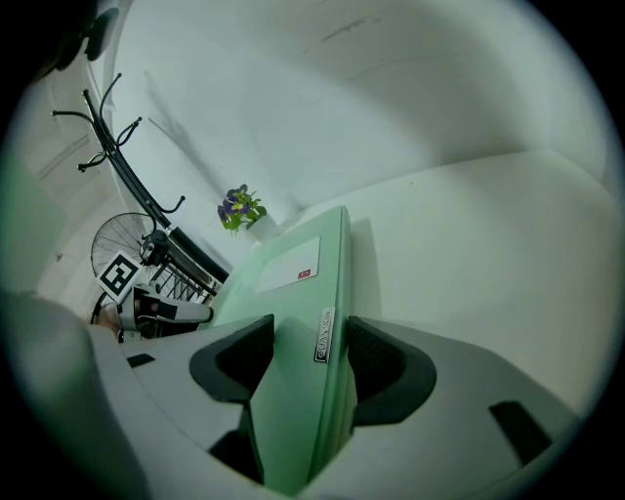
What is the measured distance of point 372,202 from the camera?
9.89 inches

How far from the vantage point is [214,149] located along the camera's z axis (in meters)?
0.36

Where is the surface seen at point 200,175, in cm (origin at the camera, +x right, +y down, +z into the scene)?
(-42.9, -27.6, 45.3)

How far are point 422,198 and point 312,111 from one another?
0.26 meters

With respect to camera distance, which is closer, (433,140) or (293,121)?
(433,140)

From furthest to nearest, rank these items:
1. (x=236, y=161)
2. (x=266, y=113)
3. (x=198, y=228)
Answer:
(x=198, y=228) > (x=236, y=161) > (x=266, y=113)

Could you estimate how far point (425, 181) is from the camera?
0.678 ft

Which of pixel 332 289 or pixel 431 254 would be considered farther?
pixel 431 254

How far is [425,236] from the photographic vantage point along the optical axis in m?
0.15

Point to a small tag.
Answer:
(323, 336)

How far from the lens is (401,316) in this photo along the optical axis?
0.12m

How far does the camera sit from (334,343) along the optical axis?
0.264 feet

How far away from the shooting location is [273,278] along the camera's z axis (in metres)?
0.14

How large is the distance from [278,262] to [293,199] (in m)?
0.29

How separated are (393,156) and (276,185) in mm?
294

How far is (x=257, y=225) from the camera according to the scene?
327 mm

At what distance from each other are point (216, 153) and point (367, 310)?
0.55m

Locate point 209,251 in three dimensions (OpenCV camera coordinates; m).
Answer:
(-0.800, 0.033, 1.008)
